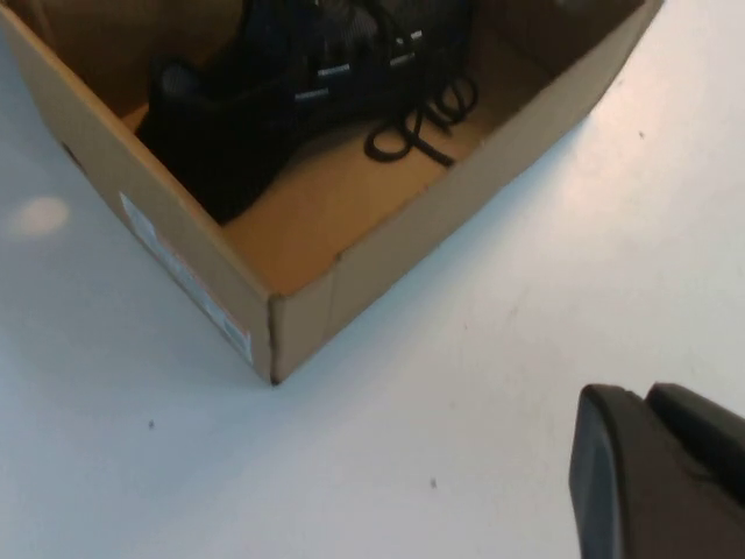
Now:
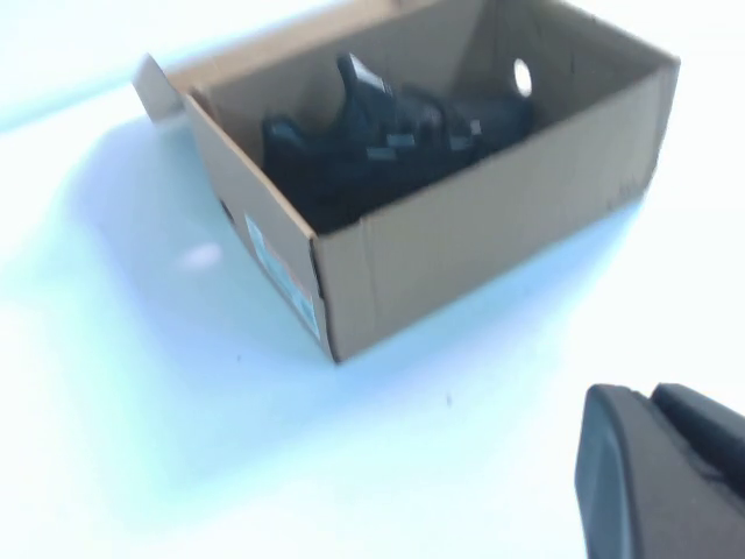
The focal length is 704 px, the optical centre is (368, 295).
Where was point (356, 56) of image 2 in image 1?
out of view
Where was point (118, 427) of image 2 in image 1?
out of view
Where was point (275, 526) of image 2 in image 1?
out of view
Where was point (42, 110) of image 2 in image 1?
out of view
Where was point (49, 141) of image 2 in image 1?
out of view
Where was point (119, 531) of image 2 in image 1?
out of view
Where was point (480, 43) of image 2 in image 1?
out of view
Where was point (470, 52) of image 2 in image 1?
out of view
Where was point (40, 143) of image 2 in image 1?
out of view
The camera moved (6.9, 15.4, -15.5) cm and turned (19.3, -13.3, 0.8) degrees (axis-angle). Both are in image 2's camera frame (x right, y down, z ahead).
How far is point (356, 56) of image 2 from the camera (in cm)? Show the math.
Same point in image 1: out of view, so can't triangulate
Depth by eye ≈ 62.2 cm
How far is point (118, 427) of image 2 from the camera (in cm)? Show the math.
Same point in image 1: out of view, so can't triangulate
Depth by eye ≈ 50.1 cm
